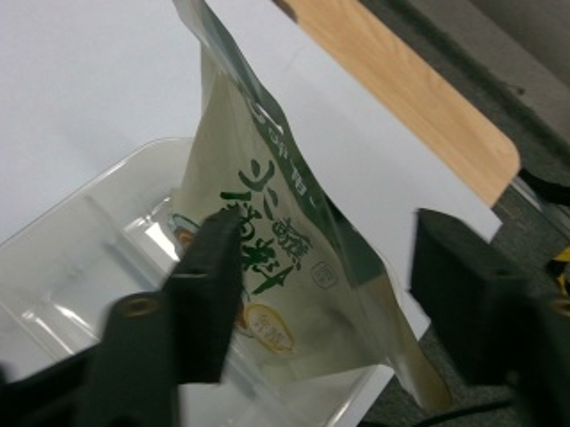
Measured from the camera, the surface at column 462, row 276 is 75mm away.
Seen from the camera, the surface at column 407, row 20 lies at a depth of 1204mm.
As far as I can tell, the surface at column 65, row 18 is 268mm from the camera.
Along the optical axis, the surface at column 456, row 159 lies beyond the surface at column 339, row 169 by 47mm.
